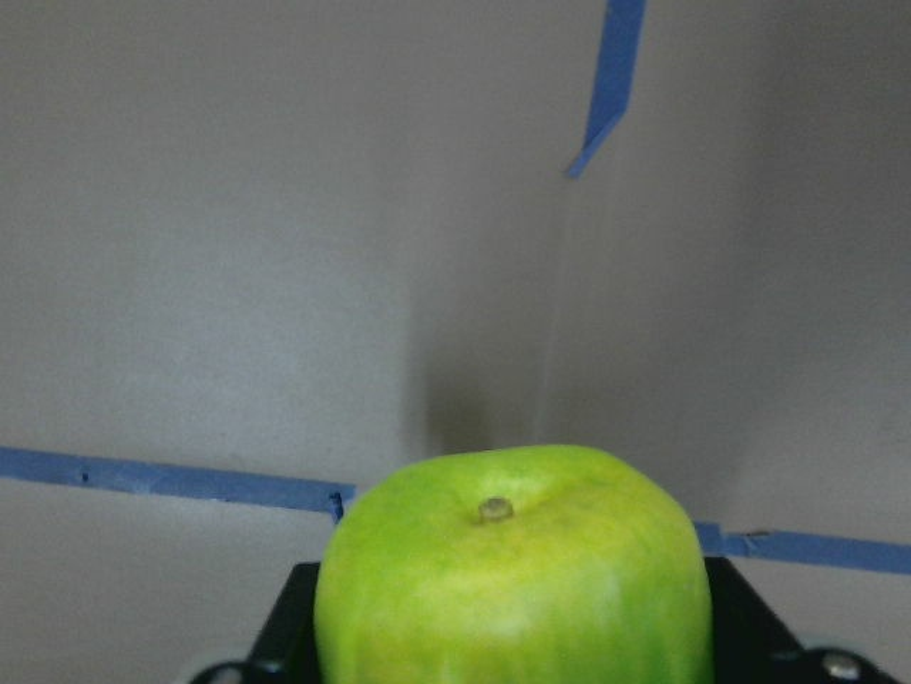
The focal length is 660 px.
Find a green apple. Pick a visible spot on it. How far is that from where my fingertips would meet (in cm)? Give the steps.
Where the fingertips would meet: at (507, 580), depth ~ 16.0 cm
Green apple: at (523, 563), depth ~ 11.2 cm
Ahead = object depth - fingertip depth = 11.2 - 16.0 = -4.8 cm
Right of the fingertips ~ -0.1 cm
Down from the fingertips ~ -2.0 cm
Straight-line distance = sqrt(ahead**2 + right**2 + down**2) = sqrt((-4.8)**2 + (-0.1)**2 + (-2.0)**2) = 5.2 cm
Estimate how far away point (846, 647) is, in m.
0.204
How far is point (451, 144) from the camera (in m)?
0.176
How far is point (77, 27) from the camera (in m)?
0.172
